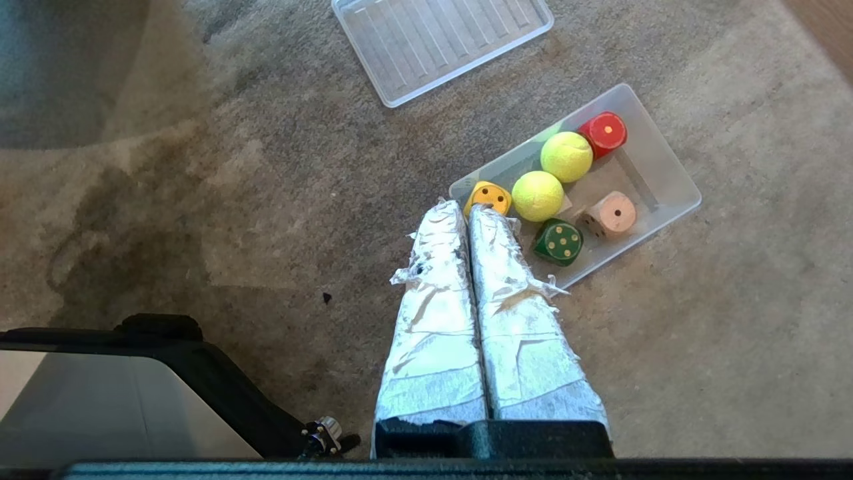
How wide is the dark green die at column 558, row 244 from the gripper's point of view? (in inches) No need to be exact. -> About 2 inches.
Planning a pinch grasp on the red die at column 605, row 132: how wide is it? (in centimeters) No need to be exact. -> About 5 centimeters.
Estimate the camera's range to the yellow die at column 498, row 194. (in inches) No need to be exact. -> About 22 inches.
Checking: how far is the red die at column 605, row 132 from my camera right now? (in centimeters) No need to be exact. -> About 56 centimeters.
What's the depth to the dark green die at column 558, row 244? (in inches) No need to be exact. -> About 21 inches.
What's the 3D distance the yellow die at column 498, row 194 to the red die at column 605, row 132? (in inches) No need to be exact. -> About 6 inches.
